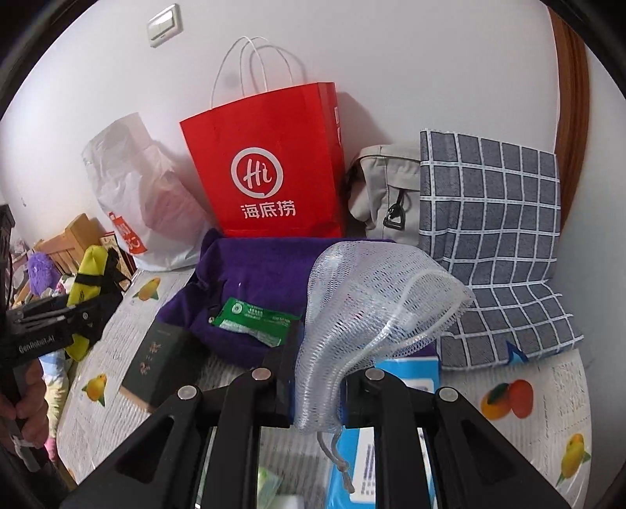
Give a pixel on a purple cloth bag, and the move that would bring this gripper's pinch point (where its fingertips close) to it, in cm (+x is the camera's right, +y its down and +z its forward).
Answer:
[250, 270], offset (-11.7, -2.9, 27.8)

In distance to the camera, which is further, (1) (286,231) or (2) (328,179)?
(1) (286,231)

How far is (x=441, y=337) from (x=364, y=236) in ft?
0.798

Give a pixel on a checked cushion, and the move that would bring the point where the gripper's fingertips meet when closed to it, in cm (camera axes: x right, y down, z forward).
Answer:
(497, 235), offset (24.7, -7.9, 13.6)

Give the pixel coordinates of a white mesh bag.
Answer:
(375, 298)

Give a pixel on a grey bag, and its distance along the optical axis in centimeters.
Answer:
(385, 188), 33.5 centimeters

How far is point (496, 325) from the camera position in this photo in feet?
0.791

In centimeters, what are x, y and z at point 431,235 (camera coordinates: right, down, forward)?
(14.0, -3.8, 27.4)

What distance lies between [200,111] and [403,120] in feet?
1.278

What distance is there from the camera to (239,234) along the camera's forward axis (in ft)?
1.418

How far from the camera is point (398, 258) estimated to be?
9.7 cm

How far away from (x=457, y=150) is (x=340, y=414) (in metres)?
0.296

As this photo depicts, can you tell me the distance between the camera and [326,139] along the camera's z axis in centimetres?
29.1

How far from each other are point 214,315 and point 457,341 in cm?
33.8

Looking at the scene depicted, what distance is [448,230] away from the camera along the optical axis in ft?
0.882

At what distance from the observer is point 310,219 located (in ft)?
1.243

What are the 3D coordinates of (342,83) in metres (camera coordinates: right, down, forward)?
(0.041, -0.307, 0.320)

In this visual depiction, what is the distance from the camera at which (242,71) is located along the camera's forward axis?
31.5 centimetres

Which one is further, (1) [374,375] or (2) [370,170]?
(2) [370,170]

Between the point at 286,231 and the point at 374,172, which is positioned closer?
the point at 374,172

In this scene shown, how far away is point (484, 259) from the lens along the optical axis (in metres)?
0.283
